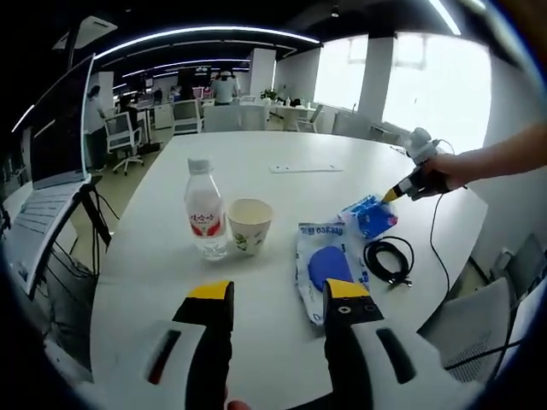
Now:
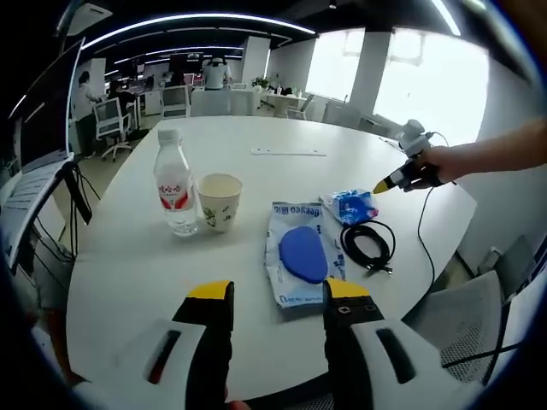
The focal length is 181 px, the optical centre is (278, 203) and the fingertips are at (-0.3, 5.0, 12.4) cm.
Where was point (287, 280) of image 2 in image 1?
[318, 298]
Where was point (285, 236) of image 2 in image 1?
[313, 256]
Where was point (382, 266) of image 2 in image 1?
[402, 280]
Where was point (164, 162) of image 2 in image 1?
[193, 190]
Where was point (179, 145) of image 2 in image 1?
[210, 174]
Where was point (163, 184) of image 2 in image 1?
[196, 213]
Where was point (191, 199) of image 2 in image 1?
[223, 226]
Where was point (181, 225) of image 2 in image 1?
[210, 249]
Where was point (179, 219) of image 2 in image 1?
[210, 244]
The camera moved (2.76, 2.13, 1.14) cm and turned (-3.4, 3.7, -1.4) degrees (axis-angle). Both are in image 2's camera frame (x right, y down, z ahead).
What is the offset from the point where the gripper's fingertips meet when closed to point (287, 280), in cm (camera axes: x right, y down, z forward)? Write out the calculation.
Same point in image 1: (318, 298)
Lens distortion: too large to triangulate
Depth by eye ≈ 23.4 cm
Right of the camera ≈ 1.2 cm
Down from the camera ≈ 10.6 cm
From the fingertips = (right, down, depth) - fingertips = (1.2, 10.6, 23.4) - (-0.3, 5.0, 12.4) = (1.5, 5.6, 11.0) cm
Between the fingers? no
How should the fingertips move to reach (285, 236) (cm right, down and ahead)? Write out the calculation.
Same point in image 1: (313, 256)
Lens distortion: too large to triangulate
Depth by eye ≈ 30.0 cm
Right of the camera ≈ 1.0 cm
Down from the camera ≈ 5.5 cm
From the fingertips = (right, down, depth) - fingertips = (1.0, 5.5, 30.0) - (-0.3, 5.0, 12.4) = (1.3, 0.5, 17.6) cm
Between the fingers? no
